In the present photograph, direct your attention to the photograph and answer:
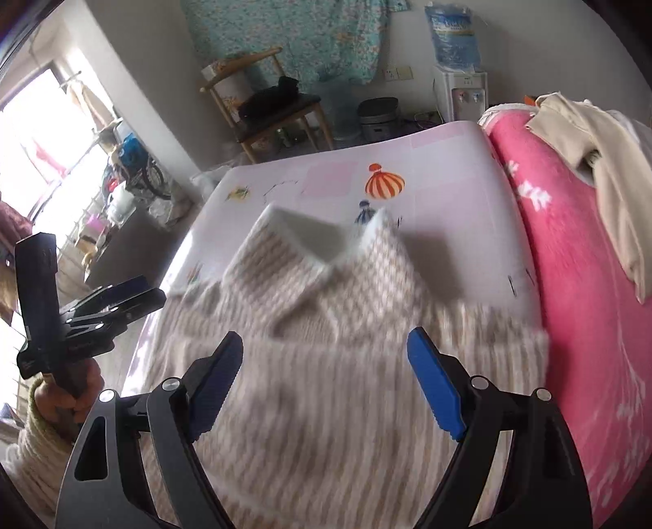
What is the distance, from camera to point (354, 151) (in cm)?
42.8

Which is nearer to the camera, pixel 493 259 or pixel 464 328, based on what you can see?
pixel 464 328

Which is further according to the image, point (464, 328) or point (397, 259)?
point (397, 259)

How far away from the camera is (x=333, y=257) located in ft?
0.95

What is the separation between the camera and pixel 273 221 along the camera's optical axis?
11.45 inches

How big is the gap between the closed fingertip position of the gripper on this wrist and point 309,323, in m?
0.12

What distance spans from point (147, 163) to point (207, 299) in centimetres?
177.3

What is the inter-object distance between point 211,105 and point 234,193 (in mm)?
1318

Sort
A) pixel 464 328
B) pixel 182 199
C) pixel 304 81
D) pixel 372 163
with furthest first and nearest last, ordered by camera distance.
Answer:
pixel 182 199
pixel 304 81
pixel 372 163
pixel 464 328

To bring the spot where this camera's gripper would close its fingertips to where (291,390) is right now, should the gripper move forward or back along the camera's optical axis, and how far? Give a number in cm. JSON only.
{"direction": "forward", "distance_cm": 5.9}

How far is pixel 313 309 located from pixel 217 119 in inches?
64.40

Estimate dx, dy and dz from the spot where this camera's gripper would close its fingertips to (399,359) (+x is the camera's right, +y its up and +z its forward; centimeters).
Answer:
(5.7, -3.3, 4.8)

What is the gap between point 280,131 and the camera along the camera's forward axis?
4.757ft

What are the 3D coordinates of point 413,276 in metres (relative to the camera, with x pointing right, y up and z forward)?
(0.081, -0.007, 0.217)

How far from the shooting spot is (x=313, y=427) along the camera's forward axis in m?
0.17

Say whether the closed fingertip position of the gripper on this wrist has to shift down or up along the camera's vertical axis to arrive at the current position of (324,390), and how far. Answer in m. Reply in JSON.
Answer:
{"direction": "down", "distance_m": 0.060}

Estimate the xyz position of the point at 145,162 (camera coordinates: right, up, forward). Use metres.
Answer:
(-1.298, 0.781, 1.372)

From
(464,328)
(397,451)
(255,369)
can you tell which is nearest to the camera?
(397,451)

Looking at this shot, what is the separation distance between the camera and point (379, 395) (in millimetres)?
165

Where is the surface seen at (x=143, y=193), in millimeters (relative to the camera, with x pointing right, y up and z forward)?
(-1359, 570, 1475)

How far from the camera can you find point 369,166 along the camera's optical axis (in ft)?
1.27

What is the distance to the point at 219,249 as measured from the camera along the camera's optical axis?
1.322 feet

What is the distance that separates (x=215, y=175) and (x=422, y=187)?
131.8cm

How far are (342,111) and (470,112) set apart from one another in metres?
0.77

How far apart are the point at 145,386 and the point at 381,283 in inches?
13.90

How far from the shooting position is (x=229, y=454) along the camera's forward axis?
166 mm
